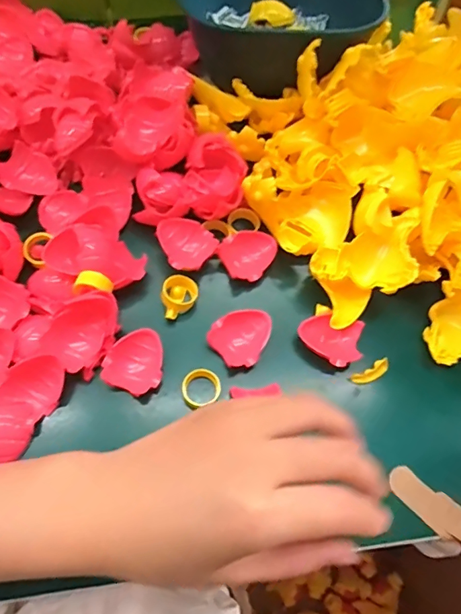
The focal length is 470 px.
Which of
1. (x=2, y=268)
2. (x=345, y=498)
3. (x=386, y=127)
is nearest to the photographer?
(x=345, y=498)

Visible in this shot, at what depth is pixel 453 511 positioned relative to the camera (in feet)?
0.980

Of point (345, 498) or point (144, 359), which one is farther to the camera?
point (144, 359)

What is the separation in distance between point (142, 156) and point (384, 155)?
0.633ft

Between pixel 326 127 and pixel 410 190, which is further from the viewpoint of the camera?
pixel 326 127

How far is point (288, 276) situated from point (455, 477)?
0.194m

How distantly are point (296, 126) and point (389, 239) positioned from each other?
5.21 inches

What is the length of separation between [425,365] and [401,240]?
0.094 m

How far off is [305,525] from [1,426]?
8.25 inches

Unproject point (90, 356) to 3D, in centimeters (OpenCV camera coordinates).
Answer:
(-9.4, 3.3, 31.5)

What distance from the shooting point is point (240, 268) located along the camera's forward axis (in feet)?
1.173

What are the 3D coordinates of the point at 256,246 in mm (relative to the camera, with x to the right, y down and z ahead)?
(20, -48, 367)

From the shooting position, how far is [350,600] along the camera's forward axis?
0.881 meters

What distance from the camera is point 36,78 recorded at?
0.416m

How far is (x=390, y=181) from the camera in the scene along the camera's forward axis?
13.71 inches

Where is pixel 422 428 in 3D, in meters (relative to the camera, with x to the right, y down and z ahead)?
(0.141, 0.089, 0.344)

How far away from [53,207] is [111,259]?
7.6 centimetres

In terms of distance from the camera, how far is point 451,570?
874 millimetres

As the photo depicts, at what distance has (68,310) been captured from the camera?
11.93 inches

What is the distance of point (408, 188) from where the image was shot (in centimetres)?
34.5

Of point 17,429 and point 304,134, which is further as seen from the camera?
point 304,134

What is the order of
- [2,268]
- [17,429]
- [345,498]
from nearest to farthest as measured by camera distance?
[345,498]
[17,429]
[2,268]

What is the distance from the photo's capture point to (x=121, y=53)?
1.432ft
